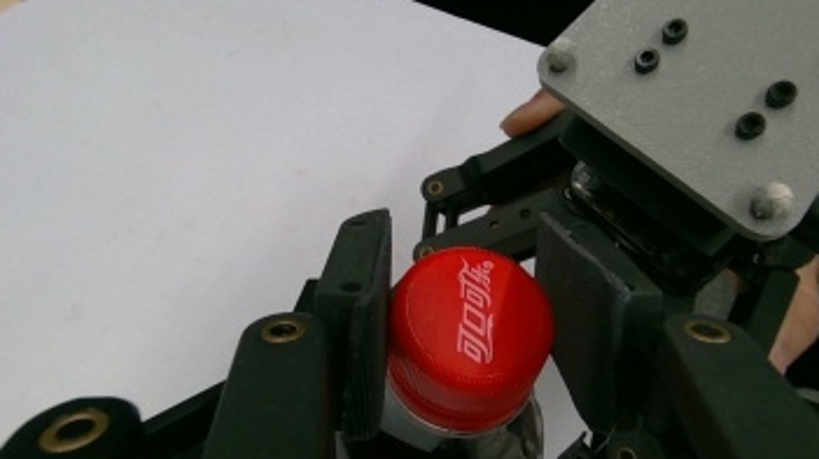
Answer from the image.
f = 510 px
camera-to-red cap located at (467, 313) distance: 3 inches
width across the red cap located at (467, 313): 1 inch
